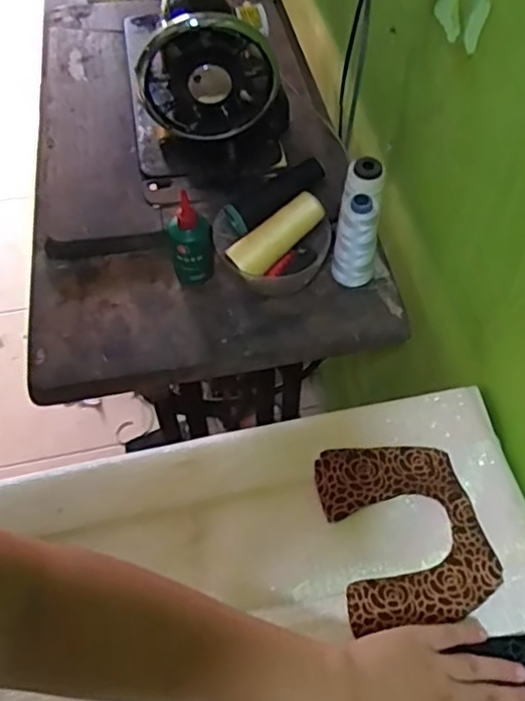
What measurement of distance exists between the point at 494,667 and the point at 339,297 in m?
0.38

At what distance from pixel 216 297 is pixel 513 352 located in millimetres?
318

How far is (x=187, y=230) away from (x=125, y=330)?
12.2cm

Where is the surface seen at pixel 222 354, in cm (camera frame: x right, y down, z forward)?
(-3.9, 0.2, 64.9)

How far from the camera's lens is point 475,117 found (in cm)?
52.3

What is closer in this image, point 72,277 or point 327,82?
point 72,277

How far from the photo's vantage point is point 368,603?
51.9cm

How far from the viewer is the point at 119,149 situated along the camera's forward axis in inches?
31.20

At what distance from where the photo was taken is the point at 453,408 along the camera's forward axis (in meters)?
0.60

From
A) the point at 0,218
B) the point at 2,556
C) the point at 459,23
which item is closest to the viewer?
the point at 2,556

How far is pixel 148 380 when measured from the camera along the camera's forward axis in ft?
2.16

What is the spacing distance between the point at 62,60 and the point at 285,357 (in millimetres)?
575

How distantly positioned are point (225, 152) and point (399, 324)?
0.28 meters

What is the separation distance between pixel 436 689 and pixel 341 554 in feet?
0.42

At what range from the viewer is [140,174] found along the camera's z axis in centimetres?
76.1

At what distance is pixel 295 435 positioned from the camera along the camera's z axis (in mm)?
583

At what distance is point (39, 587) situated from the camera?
1.074 feet

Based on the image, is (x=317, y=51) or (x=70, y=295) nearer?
(x=70, y=295)

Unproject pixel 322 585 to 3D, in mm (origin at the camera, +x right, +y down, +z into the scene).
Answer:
(49, 186, 528)

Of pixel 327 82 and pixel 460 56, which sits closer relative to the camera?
pixel 460 56

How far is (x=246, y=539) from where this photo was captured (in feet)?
1.79

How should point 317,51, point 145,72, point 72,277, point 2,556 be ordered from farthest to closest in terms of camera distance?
point 317,51
point 72,277
point 145,72
point 2,556

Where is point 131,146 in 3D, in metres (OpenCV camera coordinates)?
(-0.166, -0.260, 0.798)
